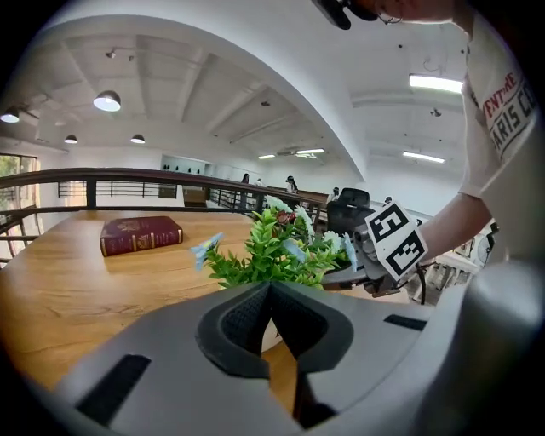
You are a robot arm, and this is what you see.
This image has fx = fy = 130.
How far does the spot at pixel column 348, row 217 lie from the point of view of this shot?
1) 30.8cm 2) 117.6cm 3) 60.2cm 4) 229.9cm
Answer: 2
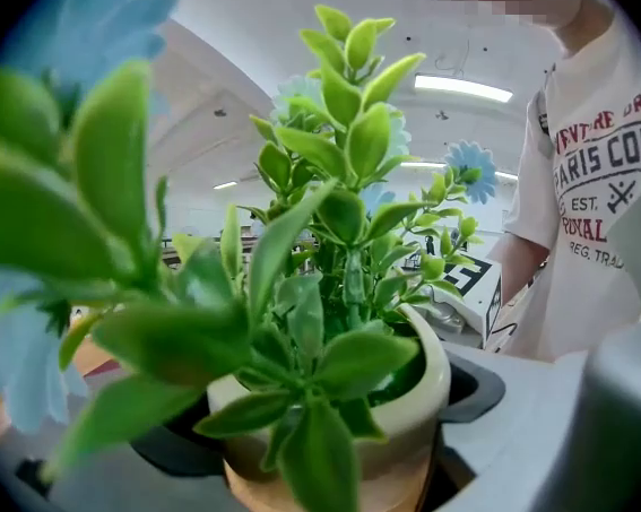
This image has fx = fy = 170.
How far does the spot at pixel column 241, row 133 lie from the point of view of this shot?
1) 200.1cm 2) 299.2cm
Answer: 2
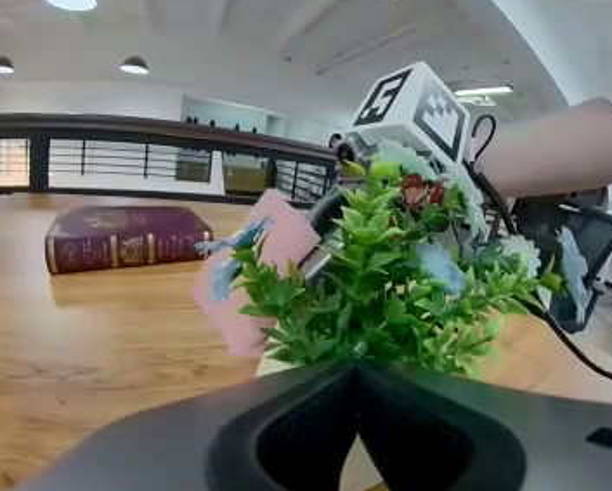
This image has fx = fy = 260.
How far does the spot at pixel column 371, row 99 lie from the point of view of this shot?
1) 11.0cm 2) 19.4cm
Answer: 2
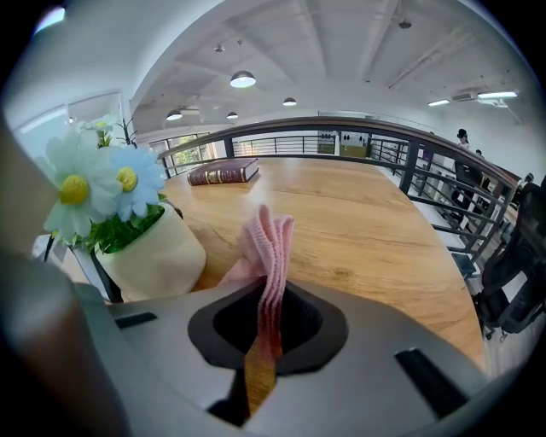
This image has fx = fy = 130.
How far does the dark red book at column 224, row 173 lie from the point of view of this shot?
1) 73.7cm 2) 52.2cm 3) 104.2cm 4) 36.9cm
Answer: 4
